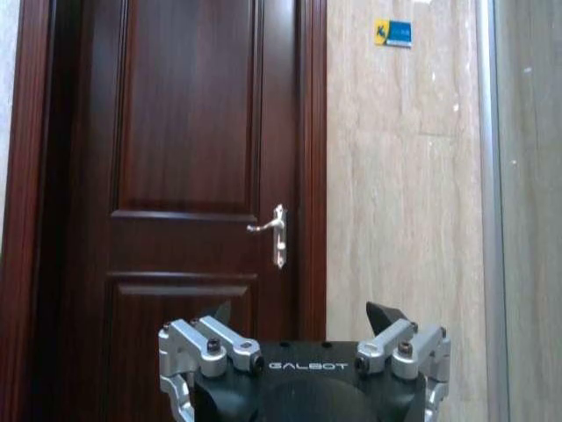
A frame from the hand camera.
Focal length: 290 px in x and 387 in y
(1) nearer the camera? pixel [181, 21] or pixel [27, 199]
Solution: Pixel [27, 199]
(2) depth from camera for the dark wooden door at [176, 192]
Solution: 0.890 m
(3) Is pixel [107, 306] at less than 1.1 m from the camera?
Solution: Yes
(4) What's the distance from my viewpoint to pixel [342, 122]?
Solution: 0.872 m
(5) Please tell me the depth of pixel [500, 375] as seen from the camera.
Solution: 0.831 m
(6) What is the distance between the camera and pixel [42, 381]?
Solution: 0.762 m
